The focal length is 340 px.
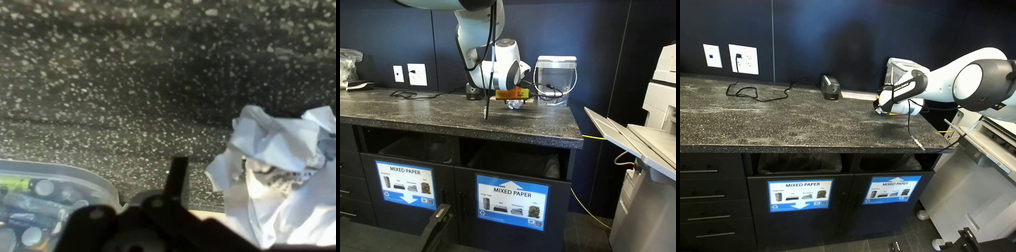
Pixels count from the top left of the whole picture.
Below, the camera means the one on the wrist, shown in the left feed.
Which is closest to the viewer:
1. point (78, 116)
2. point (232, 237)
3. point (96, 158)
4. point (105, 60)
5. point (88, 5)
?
point (232, 237)

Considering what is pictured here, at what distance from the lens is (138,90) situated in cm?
16.0

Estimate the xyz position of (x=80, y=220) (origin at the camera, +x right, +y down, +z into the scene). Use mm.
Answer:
(-25, 28, 106)

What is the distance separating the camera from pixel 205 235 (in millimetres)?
93

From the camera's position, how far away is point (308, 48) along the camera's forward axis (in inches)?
4.66

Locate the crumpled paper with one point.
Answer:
(292, 189)

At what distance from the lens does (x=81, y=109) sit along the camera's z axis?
0.601ft

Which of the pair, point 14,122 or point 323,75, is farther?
point 14,122

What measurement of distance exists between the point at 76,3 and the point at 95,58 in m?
0.028

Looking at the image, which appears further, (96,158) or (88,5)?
(96,158)

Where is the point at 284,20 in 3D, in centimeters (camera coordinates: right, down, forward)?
(3.9, -3.5, 10.9)

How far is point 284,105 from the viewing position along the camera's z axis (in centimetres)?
15.2

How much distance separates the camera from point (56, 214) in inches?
9.43

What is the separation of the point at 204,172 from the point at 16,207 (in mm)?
124

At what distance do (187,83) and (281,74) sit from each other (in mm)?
41

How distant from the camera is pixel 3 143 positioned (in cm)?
23.7

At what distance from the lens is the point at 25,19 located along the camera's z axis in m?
0.130
